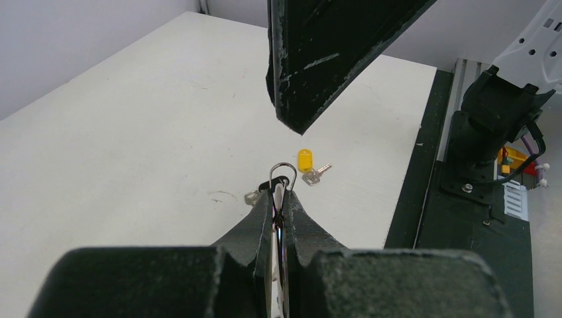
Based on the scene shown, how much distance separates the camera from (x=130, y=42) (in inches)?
27.71

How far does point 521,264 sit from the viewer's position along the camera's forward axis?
348 mm

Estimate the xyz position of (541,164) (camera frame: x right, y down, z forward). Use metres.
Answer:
(0.398, 0.004, 0.440)

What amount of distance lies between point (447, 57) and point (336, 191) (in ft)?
1.579

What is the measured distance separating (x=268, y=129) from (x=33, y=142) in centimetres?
40.7

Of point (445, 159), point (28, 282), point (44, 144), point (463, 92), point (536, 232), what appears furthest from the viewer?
point (463, 92)

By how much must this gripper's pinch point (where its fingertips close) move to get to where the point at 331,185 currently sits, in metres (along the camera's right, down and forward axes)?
(0.070, 0.016, 0.278)

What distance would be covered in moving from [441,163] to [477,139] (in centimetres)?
6.2

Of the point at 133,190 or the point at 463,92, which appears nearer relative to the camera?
the point at 133,190

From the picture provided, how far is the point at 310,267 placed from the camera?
0.127 feet

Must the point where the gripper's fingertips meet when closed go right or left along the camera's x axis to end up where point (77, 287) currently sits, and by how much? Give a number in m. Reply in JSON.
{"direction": "left", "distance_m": 0.021}

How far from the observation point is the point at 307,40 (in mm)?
95

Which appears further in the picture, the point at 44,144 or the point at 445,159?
the point at 44,144

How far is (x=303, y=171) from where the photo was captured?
44.3cm

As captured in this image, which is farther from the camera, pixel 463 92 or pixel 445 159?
pixel 463 92

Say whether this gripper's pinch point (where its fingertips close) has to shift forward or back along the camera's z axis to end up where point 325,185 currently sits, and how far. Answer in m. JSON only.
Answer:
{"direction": "forward", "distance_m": 0.278}

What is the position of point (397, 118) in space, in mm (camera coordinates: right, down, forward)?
(206, -80, 521)

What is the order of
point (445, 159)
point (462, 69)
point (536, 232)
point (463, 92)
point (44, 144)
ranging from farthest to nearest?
1. point (462, 69)
2. point (463, 92)
3. point (44, 144)
4. point (445, 159)
5. point (536, 232)

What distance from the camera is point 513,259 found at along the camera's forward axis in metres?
0.352

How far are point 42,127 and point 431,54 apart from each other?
82.3cm

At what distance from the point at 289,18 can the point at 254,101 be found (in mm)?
472

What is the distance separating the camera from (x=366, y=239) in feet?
1.217

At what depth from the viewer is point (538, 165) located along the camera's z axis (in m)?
0.440

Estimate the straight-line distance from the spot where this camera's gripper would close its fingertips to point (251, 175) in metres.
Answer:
0.295

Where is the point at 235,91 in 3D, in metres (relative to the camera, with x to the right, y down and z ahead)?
(-0.099, -0.143, 0.579)

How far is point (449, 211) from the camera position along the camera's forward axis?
0.398m

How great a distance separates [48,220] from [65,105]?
0.271m
